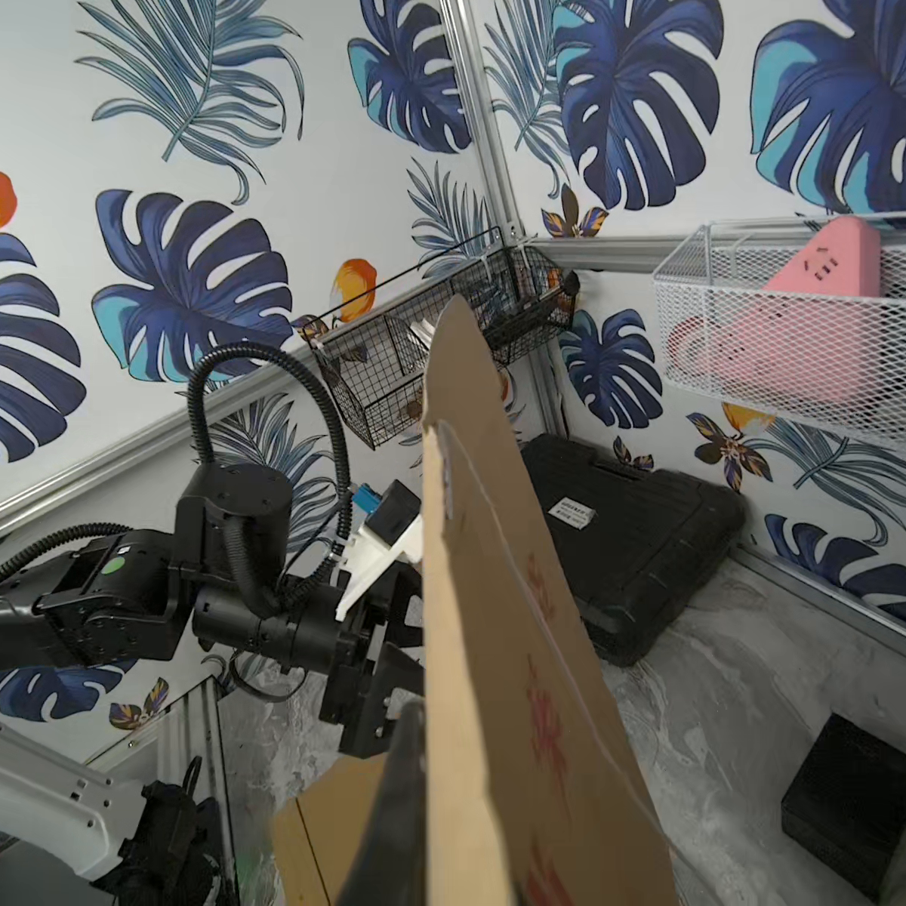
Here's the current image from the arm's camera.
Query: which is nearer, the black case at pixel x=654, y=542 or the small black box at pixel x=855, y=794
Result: The small black box, it seems.
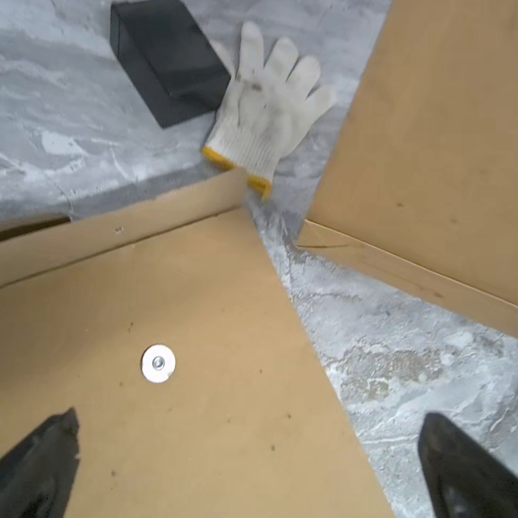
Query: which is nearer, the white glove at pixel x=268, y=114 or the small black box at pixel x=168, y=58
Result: The small black box, it seems.
